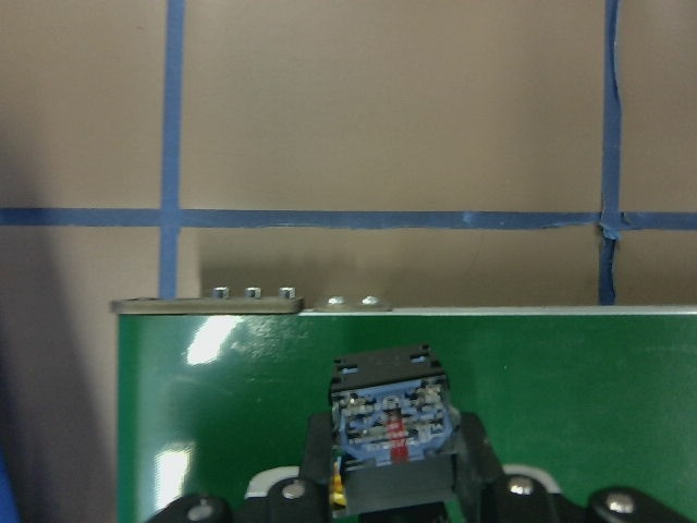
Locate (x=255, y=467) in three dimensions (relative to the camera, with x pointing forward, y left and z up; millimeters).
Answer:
(211, 40, -86)

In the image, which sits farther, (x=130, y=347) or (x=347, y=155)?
(x=347, y=155)

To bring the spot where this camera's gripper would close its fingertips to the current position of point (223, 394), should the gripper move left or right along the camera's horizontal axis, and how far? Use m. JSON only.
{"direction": "left", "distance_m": 0.066}

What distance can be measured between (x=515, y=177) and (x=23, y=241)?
278 millimetres

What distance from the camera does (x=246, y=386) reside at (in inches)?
8.34

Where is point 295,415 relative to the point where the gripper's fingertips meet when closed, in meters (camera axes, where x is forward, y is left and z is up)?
(0.051, 0.036, -0.006)

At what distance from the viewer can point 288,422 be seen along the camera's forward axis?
211mm

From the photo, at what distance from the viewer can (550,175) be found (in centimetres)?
28.1

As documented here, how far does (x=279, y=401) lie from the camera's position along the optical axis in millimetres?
211

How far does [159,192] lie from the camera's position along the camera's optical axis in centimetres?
28.3

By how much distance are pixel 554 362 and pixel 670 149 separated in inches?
6.15

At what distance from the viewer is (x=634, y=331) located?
0.211m

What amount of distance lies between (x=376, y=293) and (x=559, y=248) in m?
0.104

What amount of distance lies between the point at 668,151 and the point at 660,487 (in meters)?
0.177

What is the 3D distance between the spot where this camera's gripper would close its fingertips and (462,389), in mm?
60

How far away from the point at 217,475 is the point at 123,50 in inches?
9.15

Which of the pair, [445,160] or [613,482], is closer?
[613,482]

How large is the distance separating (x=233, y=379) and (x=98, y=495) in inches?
5.45

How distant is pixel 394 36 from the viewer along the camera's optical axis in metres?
0.282

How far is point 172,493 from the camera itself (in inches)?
8.34

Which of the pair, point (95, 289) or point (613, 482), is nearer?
point (613, 482)

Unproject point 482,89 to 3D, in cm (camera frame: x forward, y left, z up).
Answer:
(28.2, -7.3, 9.7)

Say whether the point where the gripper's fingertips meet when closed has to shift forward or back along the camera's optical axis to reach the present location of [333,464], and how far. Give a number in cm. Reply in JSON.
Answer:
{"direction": "back", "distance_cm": 2.8}

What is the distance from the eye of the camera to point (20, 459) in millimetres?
279

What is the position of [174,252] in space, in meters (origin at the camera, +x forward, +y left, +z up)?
(0.282, 0.099, 0.006)
